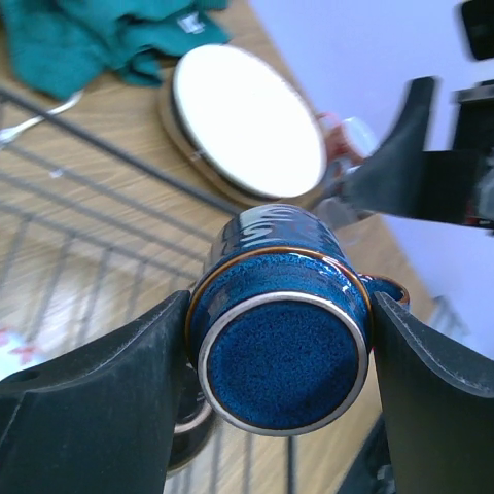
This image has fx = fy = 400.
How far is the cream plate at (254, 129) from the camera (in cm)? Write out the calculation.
Physical size ~ 20.6 cm
Opposite edges: (189, 51), (307, 190)
Size in pixels = sqrt((307 - 189)**2 + (190 - 51)**2) = 182 px
Distance from the camera = focal length * physical size / size in pixels = 400 * 20.6 / 182 = 45.3 cm
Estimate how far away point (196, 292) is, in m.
0.125
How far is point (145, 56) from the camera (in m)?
0.444
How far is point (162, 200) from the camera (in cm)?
41.4
